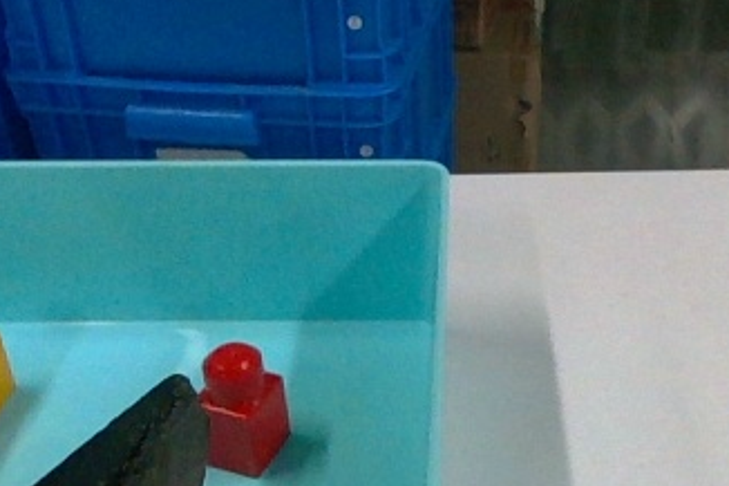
teleop check: sideways distance from claw to the red block, in millimeters? A rough figure will do. Answer in JSON. Use signs: + is right.

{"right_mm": -120}

380 millimetres forward along the gripper axis — would that still leave it short of the red block? Answer in JSON.

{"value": false}

vertical offset of the red block from the tool axis in the gripper's frame, in millimeters? A rough figure will do. Answer in JSON. Positive means down.

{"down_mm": 210}

